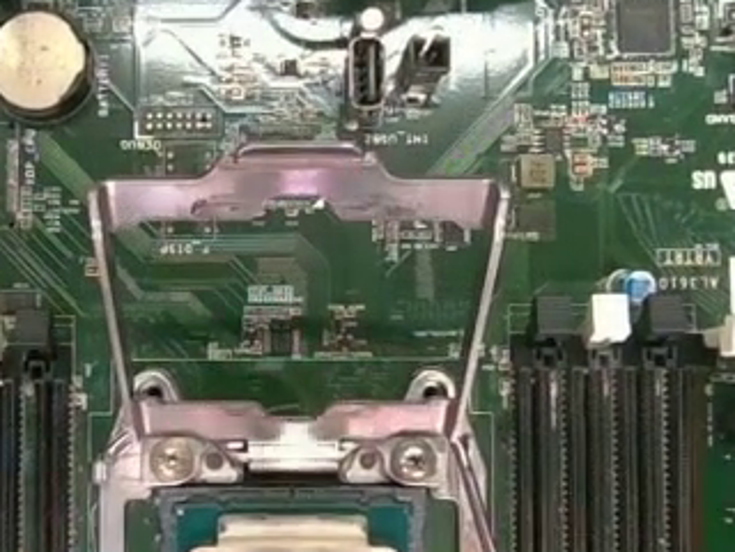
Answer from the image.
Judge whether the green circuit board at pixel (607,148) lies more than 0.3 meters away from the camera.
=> no
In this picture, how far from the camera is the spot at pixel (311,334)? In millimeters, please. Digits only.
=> 181
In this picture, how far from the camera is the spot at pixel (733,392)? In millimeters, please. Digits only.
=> 172
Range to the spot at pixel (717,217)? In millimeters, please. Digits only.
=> 192
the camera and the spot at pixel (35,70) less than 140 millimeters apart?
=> no
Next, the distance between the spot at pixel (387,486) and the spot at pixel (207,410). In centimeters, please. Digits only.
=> 3.7
